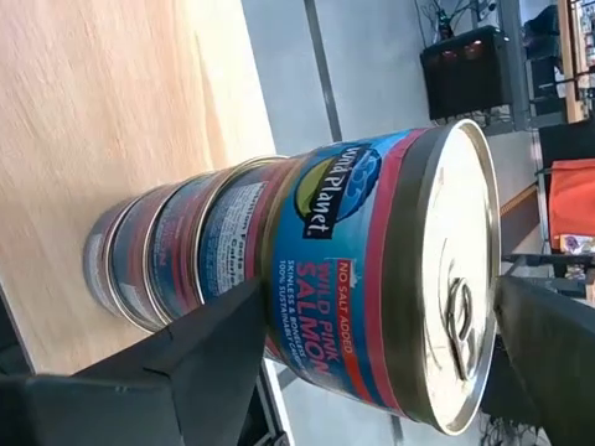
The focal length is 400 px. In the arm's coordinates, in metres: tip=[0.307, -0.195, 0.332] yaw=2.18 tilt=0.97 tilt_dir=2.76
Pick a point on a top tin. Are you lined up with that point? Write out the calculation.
Top tin: at (378, 268)
Spot straight below the gripper: (389, 291)
Offset right in the image ≈ -0.015 m
Offset up in the image ≈ 0.006 m
Image right, in the arm's axes = (cos(yaw), sin(yaw)) = (cos(2.18), sin(2.18)) = (-0.572, 0.820)
Image up, in the arm's axes = (-sin(yaw), cos(yaw)) = (-0.820, -0.572)
Move = offset right · image right + offset up · image up = -0.015 · (-0.572, 0.820) + 0.006 · (-0.820, -0.572) = (0.004, -0.016) m
Goal = tip + move = (0.307, -0.195) + (0.004, -0.016) = (0.311, -0.211) m
Length of the move = √(0.004² + (-0.016)²) = 0.016 m
Lined up (within 0.02 m)? 0.016 < 0.02, so yes
